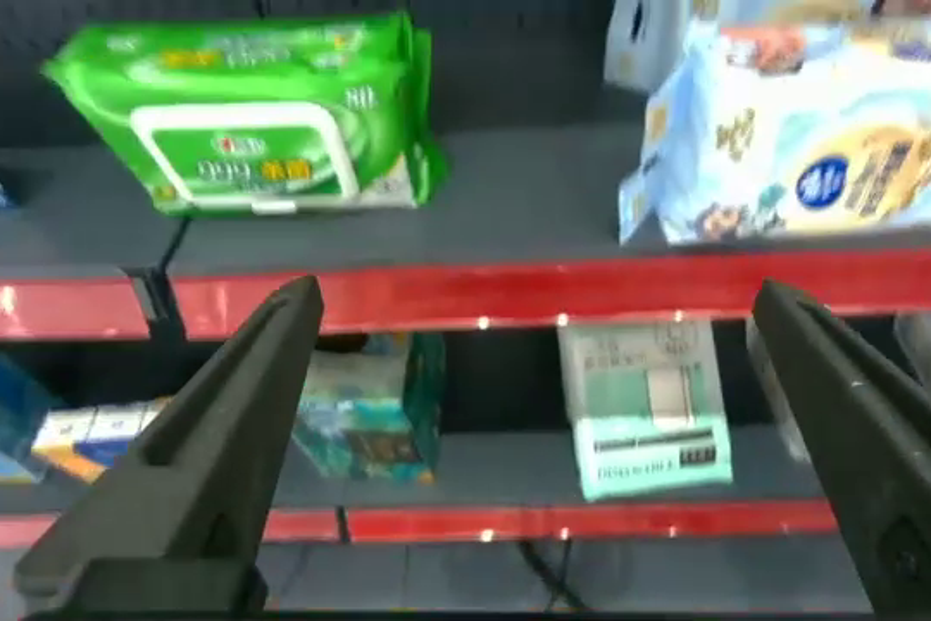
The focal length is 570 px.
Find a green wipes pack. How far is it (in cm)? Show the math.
Position in the image: (261, 114)
Edges: (92, 123), (426, 109)
Size in the image = sqrt((426 - 92)^2 + (123 - 109)^2) = 334 px
Actual size: about 18.4 cm
Distance = focal length * actual size / size in the image = 570 * 18.4 / 334 = 31.4 cm
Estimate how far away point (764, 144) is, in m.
0.276
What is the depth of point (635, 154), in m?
0.392
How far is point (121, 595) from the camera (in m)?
0.061
